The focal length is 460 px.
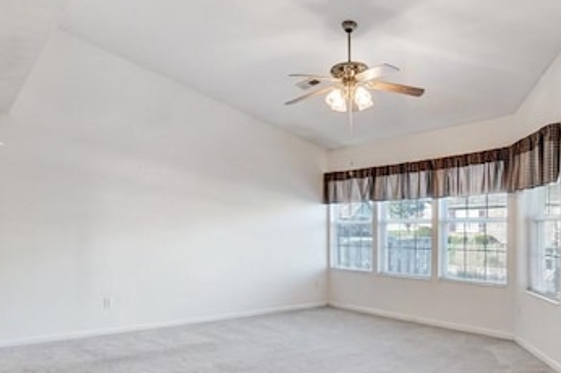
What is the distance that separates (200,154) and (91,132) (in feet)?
4.56

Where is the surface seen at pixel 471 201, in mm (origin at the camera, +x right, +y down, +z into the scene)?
(2356, 211, 5638)

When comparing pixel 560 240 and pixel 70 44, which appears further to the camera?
pixel 70 44

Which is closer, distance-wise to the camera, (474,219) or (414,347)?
(414,347)

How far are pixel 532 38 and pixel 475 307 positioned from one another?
303 centimetres

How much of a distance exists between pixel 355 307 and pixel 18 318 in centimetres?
450

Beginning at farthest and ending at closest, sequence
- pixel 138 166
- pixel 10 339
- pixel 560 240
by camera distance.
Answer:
1. pixel 138 166
2. pixel 10 339
3. pixel 560 240

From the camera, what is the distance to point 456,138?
5.80 metres

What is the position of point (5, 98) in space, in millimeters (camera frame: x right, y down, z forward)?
(-2634, -815, 4639)

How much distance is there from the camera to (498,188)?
5150 mm

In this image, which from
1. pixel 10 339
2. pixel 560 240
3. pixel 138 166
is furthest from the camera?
pixel 138 166

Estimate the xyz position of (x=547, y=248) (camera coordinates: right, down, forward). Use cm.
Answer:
(260, 62, 437)

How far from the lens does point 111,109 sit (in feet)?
18.5

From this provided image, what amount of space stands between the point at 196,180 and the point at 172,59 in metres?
1.56

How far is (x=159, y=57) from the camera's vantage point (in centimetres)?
552

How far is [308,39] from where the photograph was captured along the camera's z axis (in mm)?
4428

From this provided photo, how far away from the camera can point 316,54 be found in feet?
15.3

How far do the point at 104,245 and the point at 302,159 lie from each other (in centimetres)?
329

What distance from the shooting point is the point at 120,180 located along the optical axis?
5657mm

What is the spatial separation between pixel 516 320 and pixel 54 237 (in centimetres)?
523

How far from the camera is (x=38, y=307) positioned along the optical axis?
4.98 metres

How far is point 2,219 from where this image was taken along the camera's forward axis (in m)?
4.90

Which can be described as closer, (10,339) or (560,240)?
(560,240)
